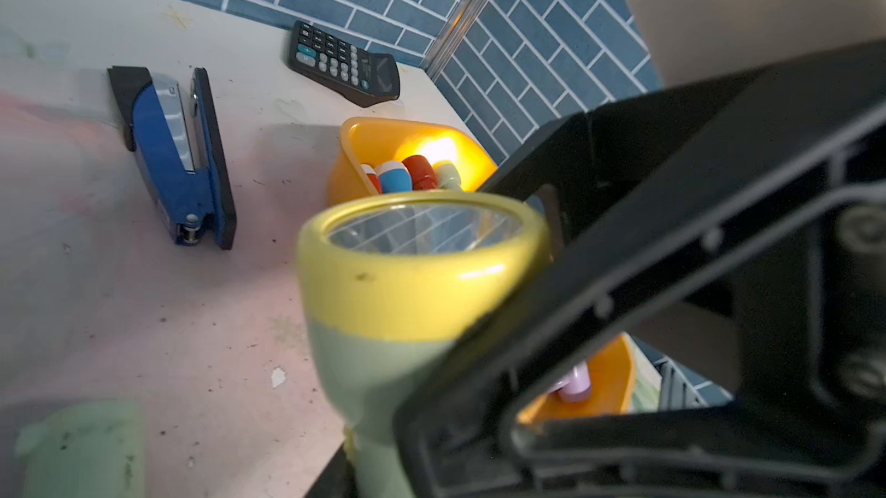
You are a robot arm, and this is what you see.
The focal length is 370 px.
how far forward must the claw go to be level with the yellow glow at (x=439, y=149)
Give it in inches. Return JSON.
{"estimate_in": 15.4}
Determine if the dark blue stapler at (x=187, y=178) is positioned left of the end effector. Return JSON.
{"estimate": true}
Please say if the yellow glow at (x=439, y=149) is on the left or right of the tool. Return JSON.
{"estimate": "left"}
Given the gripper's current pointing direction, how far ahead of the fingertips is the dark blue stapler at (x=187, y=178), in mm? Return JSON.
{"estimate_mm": 173}
